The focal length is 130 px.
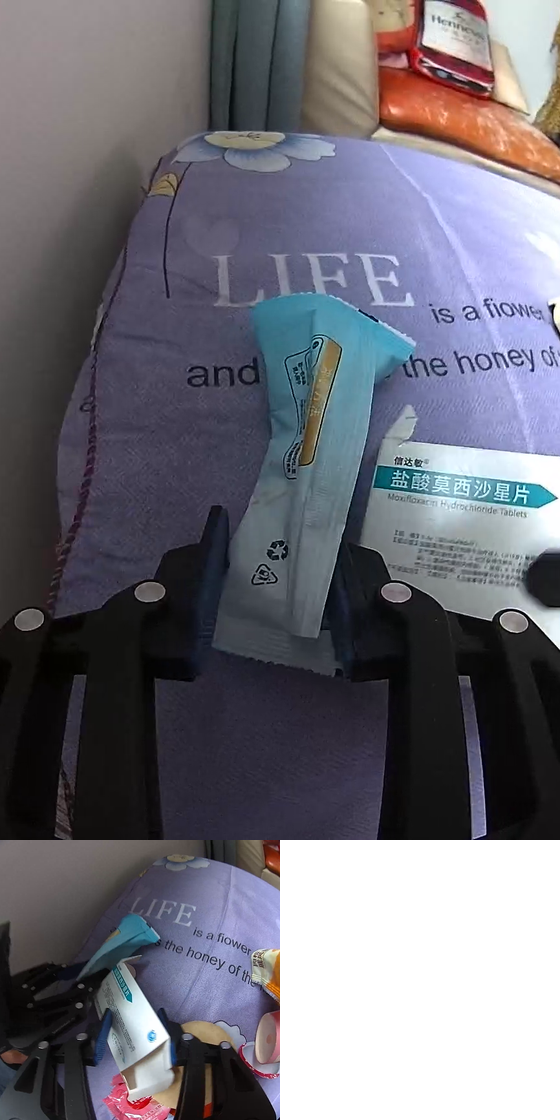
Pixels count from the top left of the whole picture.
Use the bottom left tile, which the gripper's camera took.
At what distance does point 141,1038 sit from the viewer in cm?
9.6

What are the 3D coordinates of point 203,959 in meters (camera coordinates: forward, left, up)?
(0.141, -0.075, 0.024)

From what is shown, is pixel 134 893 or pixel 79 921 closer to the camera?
pixel 134 893

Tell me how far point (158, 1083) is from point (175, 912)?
20.3 cm

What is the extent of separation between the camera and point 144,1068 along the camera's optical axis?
91 mm

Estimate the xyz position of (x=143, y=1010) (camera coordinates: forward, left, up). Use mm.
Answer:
(104, -3, -24)

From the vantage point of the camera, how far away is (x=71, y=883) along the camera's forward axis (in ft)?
0.560

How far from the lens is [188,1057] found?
0.063 metres

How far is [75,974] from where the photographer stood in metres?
0.164

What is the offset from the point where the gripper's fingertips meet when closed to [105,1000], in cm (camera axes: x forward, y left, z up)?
(0.7, 3.3, 1.4)

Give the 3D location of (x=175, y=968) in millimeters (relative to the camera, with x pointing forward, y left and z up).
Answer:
(152, -42, 13)

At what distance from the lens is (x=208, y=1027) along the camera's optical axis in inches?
4.47

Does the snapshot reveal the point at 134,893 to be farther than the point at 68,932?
No

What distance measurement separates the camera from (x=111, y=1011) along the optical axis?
0.123m

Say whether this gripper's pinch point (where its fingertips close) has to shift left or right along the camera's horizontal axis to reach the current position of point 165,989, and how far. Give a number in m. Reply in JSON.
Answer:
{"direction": "right", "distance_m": 0.033}

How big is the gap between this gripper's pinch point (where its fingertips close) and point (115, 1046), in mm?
37

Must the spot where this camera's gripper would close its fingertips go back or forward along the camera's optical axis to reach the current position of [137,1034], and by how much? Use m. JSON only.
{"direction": "back", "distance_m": 0.030}

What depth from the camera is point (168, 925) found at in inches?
6.63

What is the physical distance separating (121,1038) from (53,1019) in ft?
0.221

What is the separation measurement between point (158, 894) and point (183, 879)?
0.057m

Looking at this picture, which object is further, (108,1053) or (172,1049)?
(108,1053)

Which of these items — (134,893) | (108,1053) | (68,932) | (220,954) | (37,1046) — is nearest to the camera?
(37,1046)

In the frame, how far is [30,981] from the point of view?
121 millimetres

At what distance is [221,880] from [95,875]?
0.240m

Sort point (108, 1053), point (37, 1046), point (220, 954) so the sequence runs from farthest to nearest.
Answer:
point (108, 1053) → point (220, 954) → point (37, 1046)

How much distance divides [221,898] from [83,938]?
0.246 metres

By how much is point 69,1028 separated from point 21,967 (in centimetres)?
19.2
